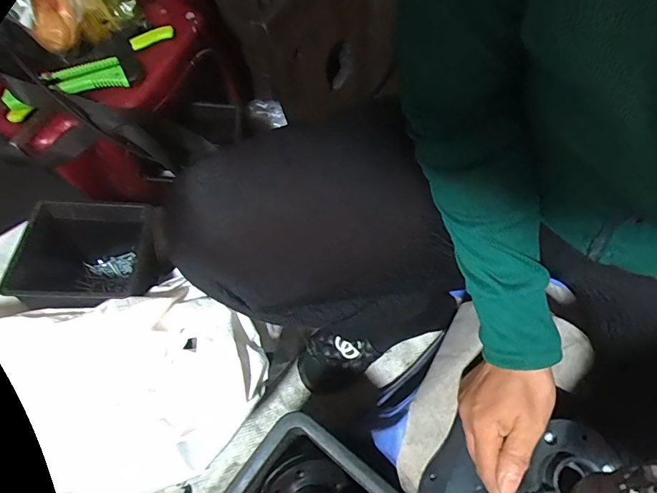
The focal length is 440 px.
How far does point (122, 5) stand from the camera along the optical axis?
52.9cm

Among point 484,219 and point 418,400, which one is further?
point 418,400

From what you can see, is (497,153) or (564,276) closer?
(497,153)

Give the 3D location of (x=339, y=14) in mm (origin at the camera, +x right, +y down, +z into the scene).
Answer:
(16, -339, 646)

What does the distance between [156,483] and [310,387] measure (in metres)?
0.249

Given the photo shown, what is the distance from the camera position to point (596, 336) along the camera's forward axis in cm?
44.5

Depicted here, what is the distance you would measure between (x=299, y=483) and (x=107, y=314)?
27.3 cm

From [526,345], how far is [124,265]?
48.3 cm

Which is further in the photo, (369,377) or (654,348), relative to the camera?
(369,377)

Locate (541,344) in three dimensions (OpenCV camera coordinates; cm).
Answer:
(17.5, 8.0, 36.3)

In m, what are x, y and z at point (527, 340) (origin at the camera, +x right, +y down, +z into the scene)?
(0.164, 0.077, 0.363)

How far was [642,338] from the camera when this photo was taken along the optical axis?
39.8 cm

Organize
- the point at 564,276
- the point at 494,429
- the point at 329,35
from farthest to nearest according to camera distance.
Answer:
the point at 329,35 → the point at 564,276 → the point at 494,429

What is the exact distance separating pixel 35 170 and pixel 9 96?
9.0 centimetres

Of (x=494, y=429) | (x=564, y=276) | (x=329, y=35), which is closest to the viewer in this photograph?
(x=494, y=429)

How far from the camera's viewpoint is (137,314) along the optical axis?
45.1cm

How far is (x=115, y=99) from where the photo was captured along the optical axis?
515mm

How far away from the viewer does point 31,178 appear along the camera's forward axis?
538 mm

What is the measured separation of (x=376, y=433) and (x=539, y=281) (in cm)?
24.6

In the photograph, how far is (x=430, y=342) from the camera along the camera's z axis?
0.720 m

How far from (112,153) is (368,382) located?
0.484 m

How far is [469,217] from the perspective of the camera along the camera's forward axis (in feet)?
1.178

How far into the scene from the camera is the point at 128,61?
531 millimetres
